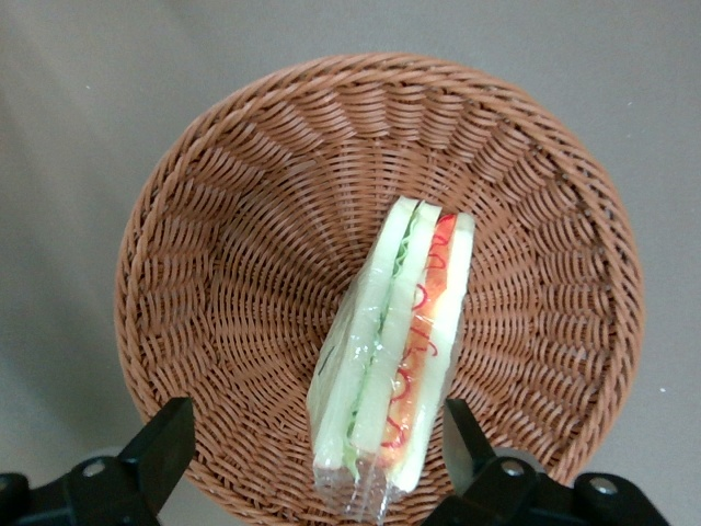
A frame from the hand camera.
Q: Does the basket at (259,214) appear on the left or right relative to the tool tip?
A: Left
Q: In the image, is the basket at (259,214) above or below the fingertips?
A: Above
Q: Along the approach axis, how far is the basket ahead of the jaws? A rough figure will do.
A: Roughly 119 mm
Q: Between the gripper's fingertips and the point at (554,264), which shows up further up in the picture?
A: The point at (554,264)
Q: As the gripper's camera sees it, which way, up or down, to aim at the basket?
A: Up
